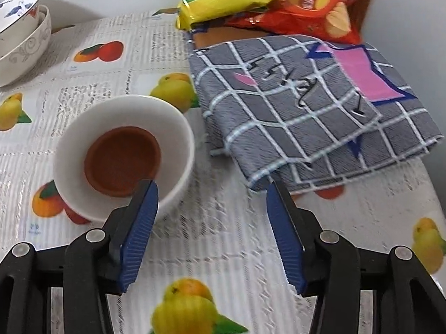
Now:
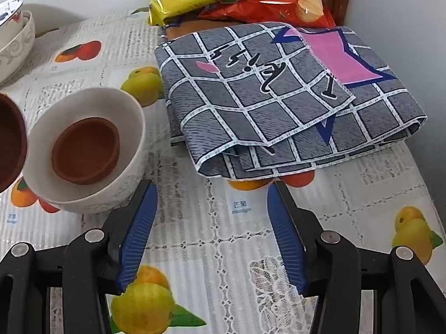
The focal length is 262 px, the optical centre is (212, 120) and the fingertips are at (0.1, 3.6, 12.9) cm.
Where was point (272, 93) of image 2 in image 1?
[307, 108]
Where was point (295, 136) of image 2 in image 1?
[330, 152]
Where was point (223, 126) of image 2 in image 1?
[272, 143]
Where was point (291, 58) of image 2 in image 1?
[323, 74]
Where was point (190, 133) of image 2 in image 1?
[241, 149]
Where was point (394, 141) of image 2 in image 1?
[413, 157]
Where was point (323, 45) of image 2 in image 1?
[351, 62]
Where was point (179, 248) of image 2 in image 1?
[220, 260]
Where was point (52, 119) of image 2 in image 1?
[84, 125]
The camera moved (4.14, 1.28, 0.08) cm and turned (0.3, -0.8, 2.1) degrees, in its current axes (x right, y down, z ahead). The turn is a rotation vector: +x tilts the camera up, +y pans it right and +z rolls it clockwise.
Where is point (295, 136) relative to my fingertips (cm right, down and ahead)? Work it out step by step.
Same point in image 1: (330, 152)
Lens distortion: too large to triangulate
Estimated depth: about 23.2 cm
Right of the camera: about 7.6 cm
Down from the camera: about 1.5 cm
From the fingertips = (right, down, depth) - fingertips = (7.6, 1.5, 23.2) - (0.1, 3.6, 12.9) = (7.5, -2.1, 10.3) cm
Would closing now pinch that exact spot? no
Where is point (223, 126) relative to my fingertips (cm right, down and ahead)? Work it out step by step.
Same point in image 1: (272, 143)
Lens distortion: small
With the camera's turn undone = (272, 143) rotated by (-0.3, 0.8, -2.1) degrees = (277, 142)
Disparity in x = 277 - 223 = 54 px
Pixels from centre = 277 - 212 = 65 px
Depth = (focal length * move right - pixels from centre * move ahead) / disparity = (262 * 4.14 - 65 * 0.08) / 54 = (1084.68 - 5.2) / 54 = 1079.48 / 54 = 20.0 cm
Right of the camera = (x - centre x) * depth / focal length = (223 - 212) * 20.0 / 262 = 0.8 cm
Down from the camera = (y - centre y) * depth / focal length = (126 - 120) * 20.0 / 262 = 0.5 cm
From the fingertips = (right, down, depth) - fingertips = (0.8, 0.5, 20.0) - (0.1, 3.6, 12.9) = (0.7, -3.1, 7.1) cm
Would closing now pinch that exact spot? no
